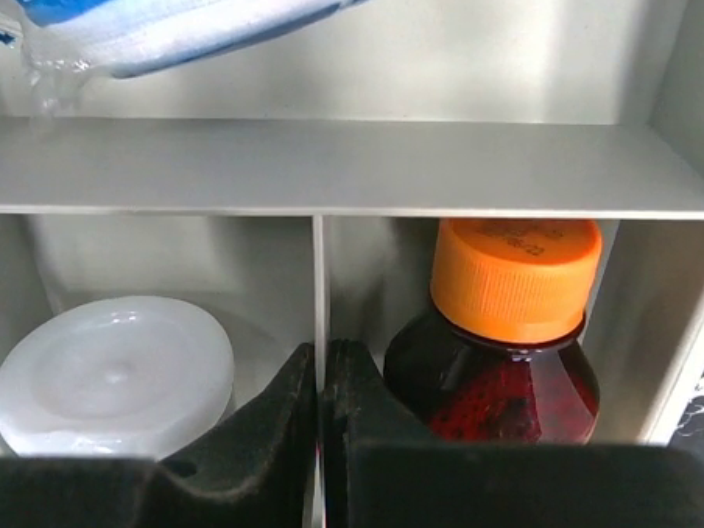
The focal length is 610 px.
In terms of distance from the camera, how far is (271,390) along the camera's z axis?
0.104 m

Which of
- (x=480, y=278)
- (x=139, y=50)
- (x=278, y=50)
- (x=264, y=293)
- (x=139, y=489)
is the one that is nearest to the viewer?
(x=139, y=489)

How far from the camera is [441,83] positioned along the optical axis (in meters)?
0.125

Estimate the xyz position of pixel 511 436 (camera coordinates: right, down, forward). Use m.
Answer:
(0.028, 0.031, 0.108)

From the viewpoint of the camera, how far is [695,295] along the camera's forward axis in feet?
0.347

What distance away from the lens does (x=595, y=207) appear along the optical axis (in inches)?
3.75

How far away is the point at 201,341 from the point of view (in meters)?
0.127

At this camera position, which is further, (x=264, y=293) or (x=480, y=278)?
(x=264, y=293)

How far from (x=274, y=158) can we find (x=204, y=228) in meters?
0.044

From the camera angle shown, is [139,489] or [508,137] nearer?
[139,489]

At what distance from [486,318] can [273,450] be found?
0.047 m

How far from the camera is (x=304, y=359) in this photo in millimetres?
122

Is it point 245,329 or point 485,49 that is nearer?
point 485,49

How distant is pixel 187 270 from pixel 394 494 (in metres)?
0.131

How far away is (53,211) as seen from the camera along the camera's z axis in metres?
0.097

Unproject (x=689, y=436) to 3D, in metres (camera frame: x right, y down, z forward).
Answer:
(0.229, 0.117, 0.407)

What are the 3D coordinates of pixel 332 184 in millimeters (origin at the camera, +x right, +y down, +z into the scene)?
(-3, -13, 102)

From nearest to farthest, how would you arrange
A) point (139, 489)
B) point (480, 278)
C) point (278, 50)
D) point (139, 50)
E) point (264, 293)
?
point (139, 489)
point (139, 50)
point (480, 278)
point (278, 50)
point (264, 293)

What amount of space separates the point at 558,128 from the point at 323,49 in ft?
0.166

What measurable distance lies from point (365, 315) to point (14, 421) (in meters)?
0.075

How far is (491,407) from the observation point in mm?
108

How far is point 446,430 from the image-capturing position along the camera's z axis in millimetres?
111

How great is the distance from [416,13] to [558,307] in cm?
6.2
